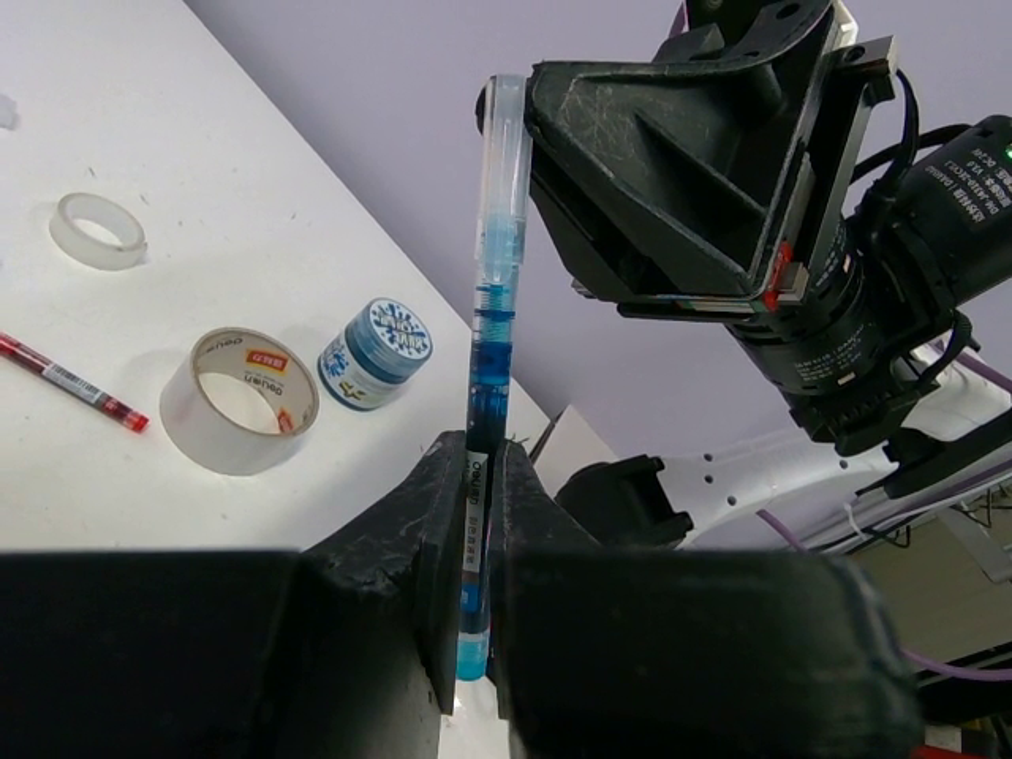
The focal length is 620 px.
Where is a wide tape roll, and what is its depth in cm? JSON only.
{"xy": [201, 430], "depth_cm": 36.0}
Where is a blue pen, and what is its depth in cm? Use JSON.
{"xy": [508, 141], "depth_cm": 13.5}
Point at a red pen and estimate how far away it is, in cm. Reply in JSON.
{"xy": [11, 348], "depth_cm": 32.9}
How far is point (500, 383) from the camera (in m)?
0.141
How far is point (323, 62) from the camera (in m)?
0.703
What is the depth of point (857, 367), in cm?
25.8
